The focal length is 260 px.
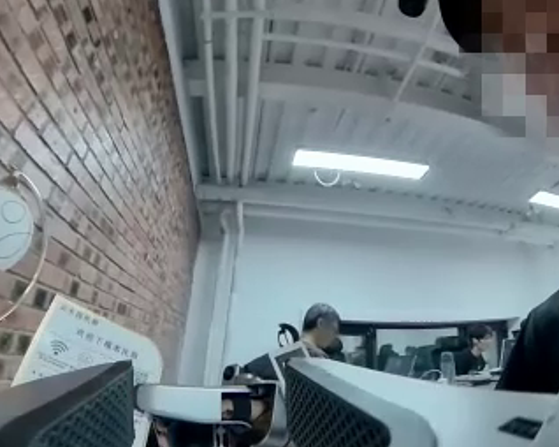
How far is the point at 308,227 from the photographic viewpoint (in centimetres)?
353.1

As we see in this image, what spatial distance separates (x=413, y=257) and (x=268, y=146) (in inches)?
99.62

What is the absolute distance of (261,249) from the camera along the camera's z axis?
3283mm

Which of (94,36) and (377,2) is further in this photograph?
(377,2)

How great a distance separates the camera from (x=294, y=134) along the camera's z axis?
274.5 centimetres

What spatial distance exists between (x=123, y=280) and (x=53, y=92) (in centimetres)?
81.9

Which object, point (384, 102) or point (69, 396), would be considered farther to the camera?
point (384, 102)

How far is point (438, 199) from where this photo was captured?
3.648 m

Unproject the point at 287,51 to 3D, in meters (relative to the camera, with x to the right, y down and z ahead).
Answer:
(0.117, -1.351, 1.930)

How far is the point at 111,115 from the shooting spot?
2.499ft

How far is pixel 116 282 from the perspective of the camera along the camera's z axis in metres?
0.931

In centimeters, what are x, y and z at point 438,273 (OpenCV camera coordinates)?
(230.3, 69.8, 370.7)

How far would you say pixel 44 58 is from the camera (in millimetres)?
391

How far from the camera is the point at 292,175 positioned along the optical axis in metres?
3.336

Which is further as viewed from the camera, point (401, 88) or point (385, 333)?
point (385, 333)

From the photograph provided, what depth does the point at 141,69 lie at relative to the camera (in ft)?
3.143

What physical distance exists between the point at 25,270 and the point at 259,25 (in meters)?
1.631

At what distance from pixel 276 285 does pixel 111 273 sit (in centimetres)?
241.0

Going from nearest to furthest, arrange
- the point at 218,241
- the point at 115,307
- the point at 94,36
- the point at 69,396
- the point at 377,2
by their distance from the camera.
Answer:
1. the point at 69,396
2. the point at 94,36
3. the point at 115,307
4. the point at 377,2
5. the point at 218,241

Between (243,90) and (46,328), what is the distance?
1997 mm

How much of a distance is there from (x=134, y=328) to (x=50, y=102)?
1125 millimetres

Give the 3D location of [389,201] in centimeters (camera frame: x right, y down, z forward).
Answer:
(140.5, -27.6, 341.4)

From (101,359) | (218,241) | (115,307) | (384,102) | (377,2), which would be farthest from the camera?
(218,241)
